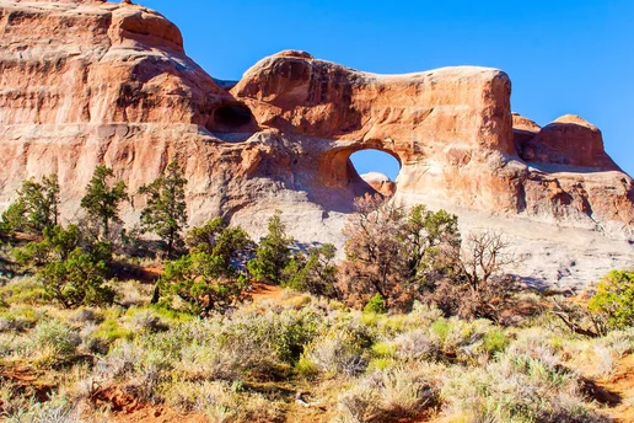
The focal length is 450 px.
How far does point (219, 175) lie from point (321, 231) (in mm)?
8718

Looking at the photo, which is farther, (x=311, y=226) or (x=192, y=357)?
(x=311, y=226)

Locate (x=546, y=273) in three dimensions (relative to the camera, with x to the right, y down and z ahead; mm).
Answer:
(13293, 3591, 25977)

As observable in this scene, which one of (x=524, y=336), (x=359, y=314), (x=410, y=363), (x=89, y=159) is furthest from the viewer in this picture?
(x=89, y=159)

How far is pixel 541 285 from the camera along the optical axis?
24.9m

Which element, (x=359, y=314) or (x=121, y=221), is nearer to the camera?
(x=359, y=314)

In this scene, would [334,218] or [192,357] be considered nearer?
[192,357]

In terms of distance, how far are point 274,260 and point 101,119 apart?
18912 millimetres

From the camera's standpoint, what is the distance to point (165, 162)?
107 feet

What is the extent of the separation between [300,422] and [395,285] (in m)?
13.6

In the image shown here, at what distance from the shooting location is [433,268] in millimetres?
19712

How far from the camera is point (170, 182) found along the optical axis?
28.8 m

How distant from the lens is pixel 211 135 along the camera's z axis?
3432 cm

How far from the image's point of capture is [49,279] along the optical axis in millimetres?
15918

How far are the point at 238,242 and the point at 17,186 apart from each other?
19.0m

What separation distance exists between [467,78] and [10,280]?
3273cm

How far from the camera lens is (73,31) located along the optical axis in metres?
37.6

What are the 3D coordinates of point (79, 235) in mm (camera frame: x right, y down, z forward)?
(-12057, 1204, 23423)

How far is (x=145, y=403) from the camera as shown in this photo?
5682mm

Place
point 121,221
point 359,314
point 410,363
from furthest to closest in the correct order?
point 121,221 > point 359,314 > point 410,363

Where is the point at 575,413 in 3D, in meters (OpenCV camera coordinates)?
(2.86, 2.24, 4.98)

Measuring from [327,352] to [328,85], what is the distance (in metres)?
33.6

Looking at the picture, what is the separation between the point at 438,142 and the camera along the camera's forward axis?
35.5m
